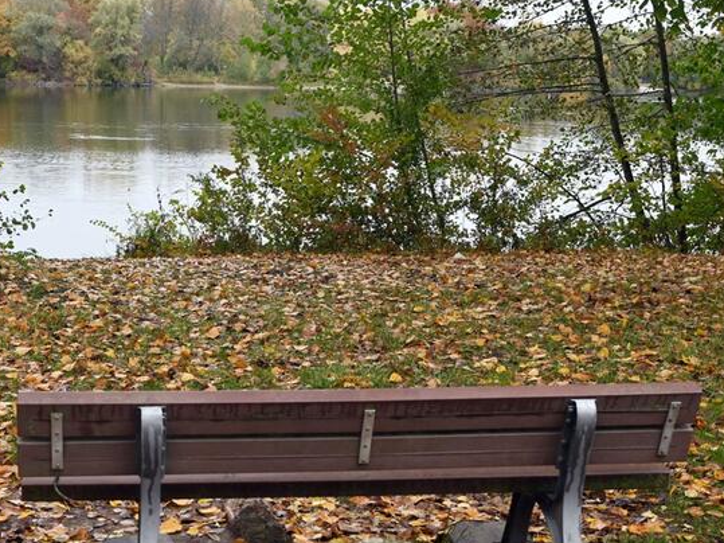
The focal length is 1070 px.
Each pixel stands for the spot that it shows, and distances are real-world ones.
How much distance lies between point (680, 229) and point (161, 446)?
12691 mm

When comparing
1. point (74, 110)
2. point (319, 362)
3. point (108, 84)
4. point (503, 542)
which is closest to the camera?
point (503, 542)

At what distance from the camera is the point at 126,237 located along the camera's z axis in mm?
15164

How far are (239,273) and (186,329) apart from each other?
7.83 feet

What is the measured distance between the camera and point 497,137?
14.6 meters

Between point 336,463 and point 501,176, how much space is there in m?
11.2

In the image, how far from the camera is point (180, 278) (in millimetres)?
9861

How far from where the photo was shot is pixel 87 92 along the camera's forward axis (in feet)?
201

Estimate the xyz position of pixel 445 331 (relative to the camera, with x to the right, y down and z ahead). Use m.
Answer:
(0.63, 0.45, 8.14)

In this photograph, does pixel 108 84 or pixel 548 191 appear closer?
pixel 548 191

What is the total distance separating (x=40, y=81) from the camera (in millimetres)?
65014

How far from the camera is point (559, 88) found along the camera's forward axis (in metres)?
17.2

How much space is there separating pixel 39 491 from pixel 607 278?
738cm

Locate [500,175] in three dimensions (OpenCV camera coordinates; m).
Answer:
(1.87, -1.31, 14.60)

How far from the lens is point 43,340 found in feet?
24.5

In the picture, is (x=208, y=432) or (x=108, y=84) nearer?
(x=208, y=432)

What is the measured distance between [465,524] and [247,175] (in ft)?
33.5

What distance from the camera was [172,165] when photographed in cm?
2727

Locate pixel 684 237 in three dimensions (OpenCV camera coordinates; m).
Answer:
(4.47, -0.48, 15.09)

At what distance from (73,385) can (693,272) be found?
21.4 feet

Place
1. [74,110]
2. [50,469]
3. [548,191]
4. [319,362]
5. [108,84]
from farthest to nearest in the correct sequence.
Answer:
[108,84] → [74,110] → [548,191] → [319,362] → [50,469]

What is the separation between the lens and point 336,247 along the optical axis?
1388cm

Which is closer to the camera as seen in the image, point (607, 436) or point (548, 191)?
point (607, 436)
